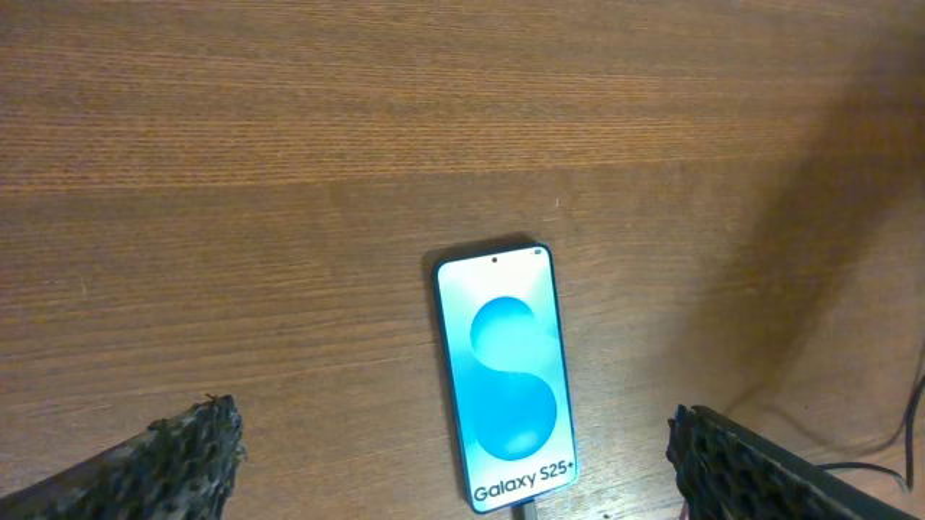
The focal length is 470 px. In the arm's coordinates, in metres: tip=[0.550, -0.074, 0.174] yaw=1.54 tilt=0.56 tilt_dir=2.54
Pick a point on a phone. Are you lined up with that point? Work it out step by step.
Phone: at (496, 286)
Spot straight below the gripper: (359, 321)
Error right in the image ~ 0.079 m
Error up in the image ~ 0.018 m
Image right, in the arm's axes = (cos(yaw), sin(yaw)) = (cos(1.54), sin(1.54)) = (0.031, 1.000)
Image up, in the arm's axes = (-sin(yaw), cos(yaw)) = (-1.000, 0.031)
Move = error right * image right + error up * image up = 0.079 * (0.031, 1.000) + 0.018 * (-1.000, 0.031) = (-0.016, 0.080) m
New position = tip + move = (0.550, -0.074) + (-0.016, 0.080) = (0.534, 0.006) m
Distance to move = sqrt((-0.016)**2 + 0.080**2) = 0.082 m
Lined up (within 0.02 m)? 0.082 >= 0.02, so no
